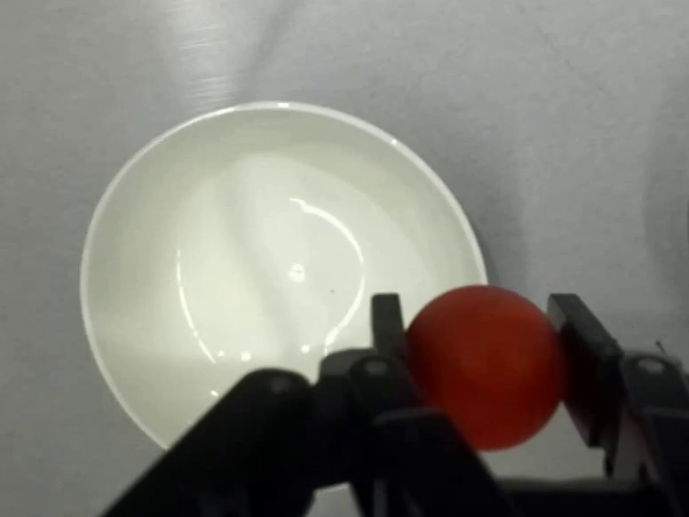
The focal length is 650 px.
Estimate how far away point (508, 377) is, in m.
0.15
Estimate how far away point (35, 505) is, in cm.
40.7
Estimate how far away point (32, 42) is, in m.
0.34
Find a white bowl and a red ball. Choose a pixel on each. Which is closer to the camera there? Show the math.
White bowl: pixel (274, 215), depth ≈ 33.2 cm
Red ball: pixel (484, 344), depth ≈ 14.9 cm
Depths: 14.9 < 33.2
Closer: red ball
